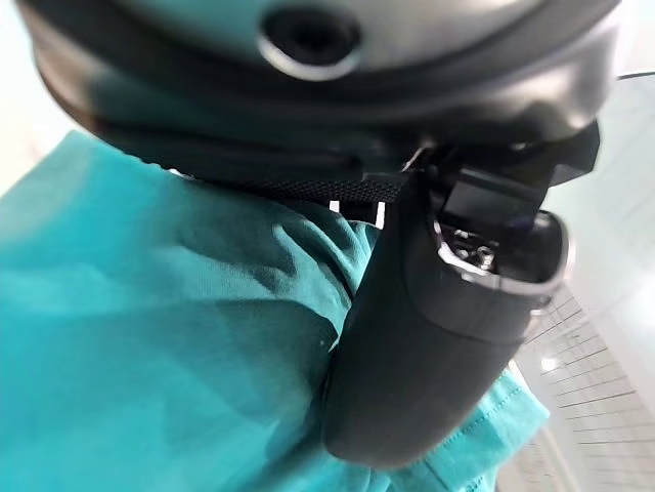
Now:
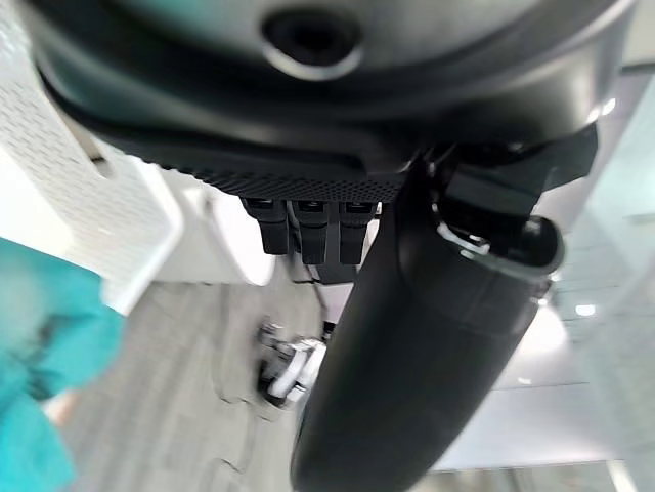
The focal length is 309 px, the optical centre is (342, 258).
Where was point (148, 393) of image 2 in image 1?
hidden
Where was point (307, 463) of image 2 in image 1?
on the gripper
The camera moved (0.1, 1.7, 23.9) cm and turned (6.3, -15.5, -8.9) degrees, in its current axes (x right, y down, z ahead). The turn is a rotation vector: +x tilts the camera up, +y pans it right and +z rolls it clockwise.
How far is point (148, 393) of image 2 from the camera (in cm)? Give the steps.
Same point in image 1: hidden, so can't triangulate
Depth ≈ 95.1 cm
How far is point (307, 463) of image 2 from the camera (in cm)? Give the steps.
Same point in image 1: it moves with the camera, so can't triangulate
Depth ≈ 10.9 cm
